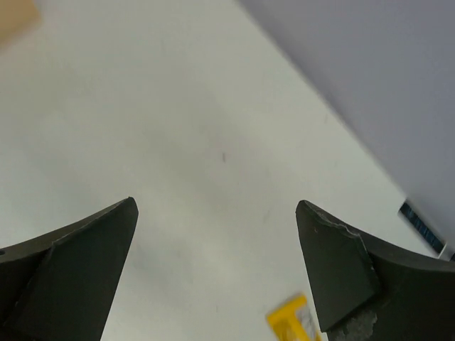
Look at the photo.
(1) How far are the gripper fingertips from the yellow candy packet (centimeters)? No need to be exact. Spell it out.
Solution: Thirty-three centimetres
